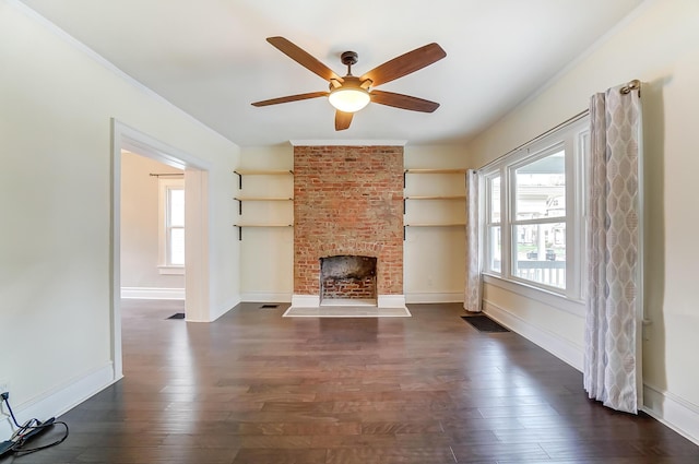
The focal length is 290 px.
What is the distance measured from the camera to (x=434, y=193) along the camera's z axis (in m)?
4.88

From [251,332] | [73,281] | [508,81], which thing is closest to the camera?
[73,281]

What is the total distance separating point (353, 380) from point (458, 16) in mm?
2705

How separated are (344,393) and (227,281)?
9.85 feet

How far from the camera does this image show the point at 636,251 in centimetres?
183

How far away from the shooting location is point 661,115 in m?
1.79

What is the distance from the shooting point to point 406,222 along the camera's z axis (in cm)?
482

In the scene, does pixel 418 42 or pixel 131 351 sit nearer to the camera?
pixel 418 42

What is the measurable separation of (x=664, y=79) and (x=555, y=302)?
1.91 meters

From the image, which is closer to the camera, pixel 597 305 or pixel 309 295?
pixel 597 305

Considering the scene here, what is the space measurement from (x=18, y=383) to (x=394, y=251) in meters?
3.98

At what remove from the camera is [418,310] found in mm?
4355

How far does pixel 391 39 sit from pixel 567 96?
1.73m

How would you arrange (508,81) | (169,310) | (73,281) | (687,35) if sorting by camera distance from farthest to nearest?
(169,310), (508,81), (73,281), (687,35)

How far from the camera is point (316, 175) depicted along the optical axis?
456 cm

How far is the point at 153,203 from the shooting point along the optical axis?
16.8ft

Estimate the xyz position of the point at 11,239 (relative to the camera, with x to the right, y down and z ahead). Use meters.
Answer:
(-1.99, 0.04, 1.69)

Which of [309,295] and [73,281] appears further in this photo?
[309,295]

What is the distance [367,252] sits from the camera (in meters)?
4.58

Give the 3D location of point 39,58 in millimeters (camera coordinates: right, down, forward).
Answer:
(-1986, -1114, 1848)

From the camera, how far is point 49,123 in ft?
6.20

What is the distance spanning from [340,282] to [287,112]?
2.83 m

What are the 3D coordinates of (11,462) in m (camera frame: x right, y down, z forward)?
(-1.78, 1.21, 1.52)
